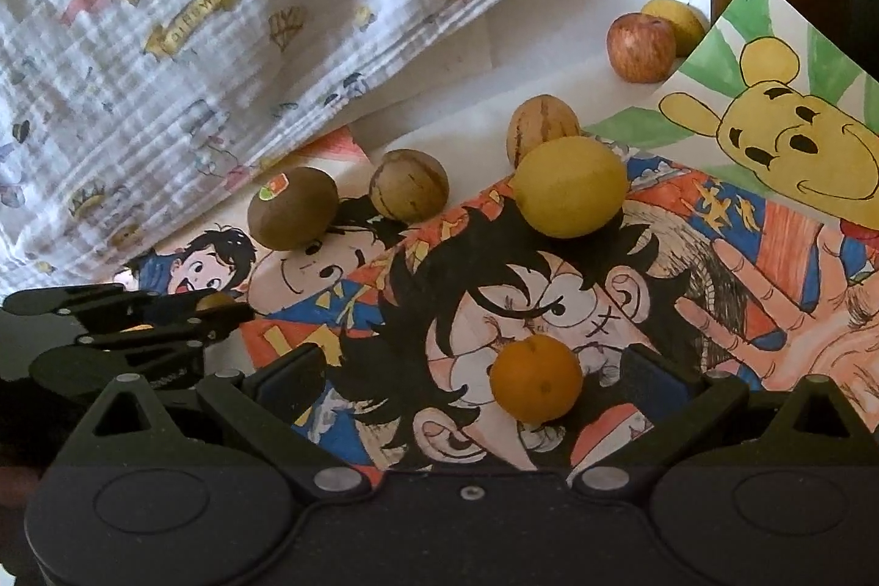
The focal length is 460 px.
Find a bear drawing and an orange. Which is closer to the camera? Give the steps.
Bear drawing: pixel (798, 135), depth ~ 27.8 cm
Orange: pixel (535, 379), depth ~ 17.2 cm
Comparison: 17.2 < 27.8
Closer: orange
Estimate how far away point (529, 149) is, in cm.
27.3
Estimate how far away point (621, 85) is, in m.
0.38
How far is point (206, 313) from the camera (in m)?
0.22
